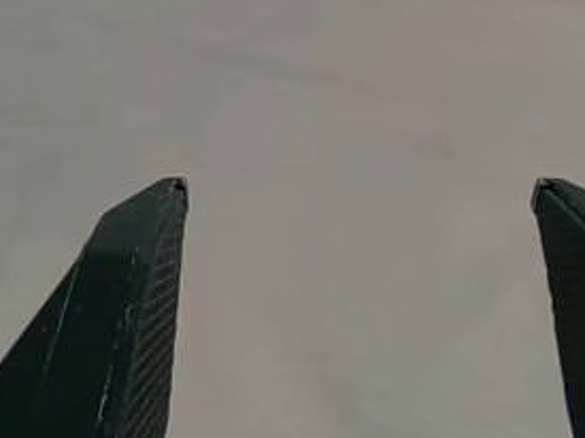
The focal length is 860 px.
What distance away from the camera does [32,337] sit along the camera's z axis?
0.079 metres

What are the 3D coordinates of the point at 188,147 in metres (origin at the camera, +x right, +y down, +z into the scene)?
(-0.076, -0.053, 0.633)

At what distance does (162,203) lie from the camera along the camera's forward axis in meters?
0.101

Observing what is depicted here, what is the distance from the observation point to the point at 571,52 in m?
0.797

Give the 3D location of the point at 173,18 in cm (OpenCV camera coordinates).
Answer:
(-10.7, -18.2, 76.4)

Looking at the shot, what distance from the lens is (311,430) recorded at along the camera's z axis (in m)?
0.475

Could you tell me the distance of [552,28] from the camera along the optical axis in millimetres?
821

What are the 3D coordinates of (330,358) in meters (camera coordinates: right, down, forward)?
(0.022, 0.078, 0.510)

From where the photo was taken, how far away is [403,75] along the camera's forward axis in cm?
74.5

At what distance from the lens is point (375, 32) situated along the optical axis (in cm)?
78.2

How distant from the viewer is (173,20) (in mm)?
764

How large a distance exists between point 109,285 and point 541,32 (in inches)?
31.27

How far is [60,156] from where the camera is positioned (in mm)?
604
